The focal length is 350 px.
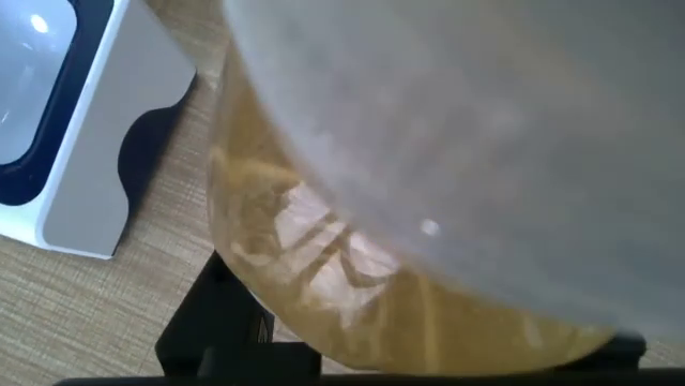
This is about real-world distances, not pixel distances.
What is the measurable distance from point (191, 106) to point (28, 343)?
13.5 centimetres

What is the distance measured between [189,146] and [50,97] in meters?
0.062

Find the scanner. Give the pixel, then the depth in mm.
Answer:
[64,161], 136 mm

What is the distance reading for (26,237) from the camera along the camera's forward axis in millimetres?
136

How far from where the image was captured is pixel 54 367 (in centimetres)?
16.0

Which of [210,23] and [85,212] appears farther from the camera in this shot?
[210,23]

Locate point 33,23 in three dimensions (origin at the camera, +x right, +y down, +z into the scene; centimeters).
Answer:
(-11.4, -6.2, 12.9)

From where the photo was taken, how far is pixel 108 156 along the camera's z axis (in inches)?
6.03

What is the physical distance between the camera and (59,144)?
0.135m

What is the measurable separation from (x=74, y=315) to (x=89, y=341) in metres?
0.014

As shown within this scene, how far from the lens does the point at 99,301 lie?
0.166 metres

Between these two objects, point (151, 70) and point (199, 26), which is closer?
point (151, 70)

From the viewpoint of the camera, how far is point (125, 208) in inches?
6.66

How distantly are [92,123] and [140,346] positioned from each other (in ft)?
0.339

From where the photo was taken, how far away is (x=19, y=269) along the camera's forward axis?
0.167 m

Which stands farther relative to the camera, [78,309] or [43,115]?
[78,309]

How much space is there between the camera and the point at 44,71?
13.1 cm

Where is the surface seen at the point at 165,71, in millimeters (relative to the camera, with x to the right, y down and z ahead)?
(-87, -59, 171)

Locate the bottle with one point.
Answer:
(429, 214)
